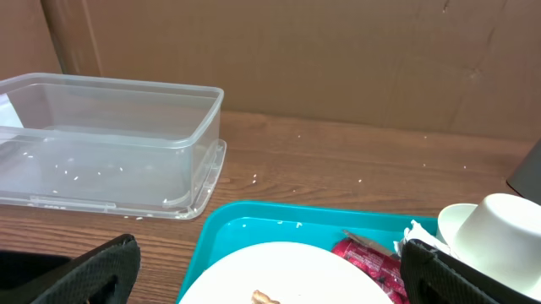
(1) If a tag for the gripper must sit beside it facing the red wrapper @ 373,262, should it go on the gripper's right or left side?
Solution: right
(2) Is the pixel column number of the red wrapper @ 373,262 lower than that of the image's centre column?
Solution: no
